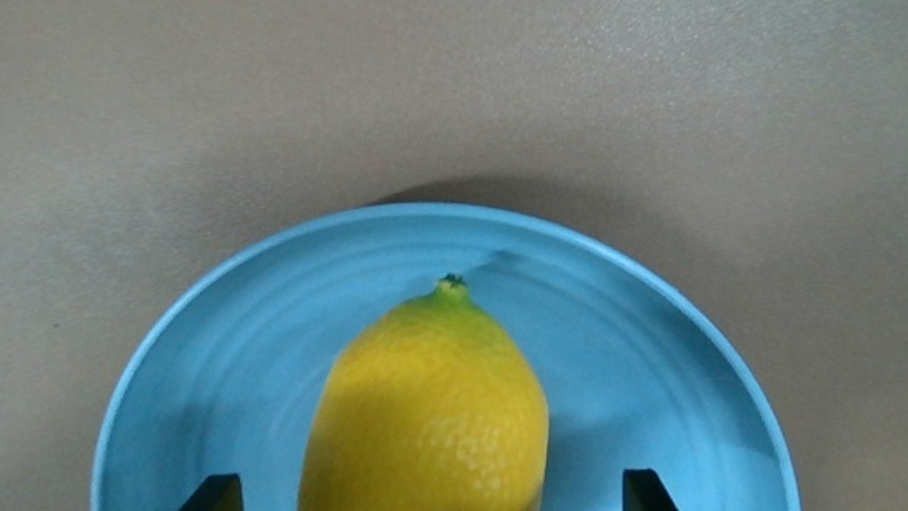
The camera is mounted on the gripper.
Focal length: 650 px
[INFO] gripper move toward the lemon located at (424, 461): Left by 0.00m, up by 0.02m, back by 0.03m.
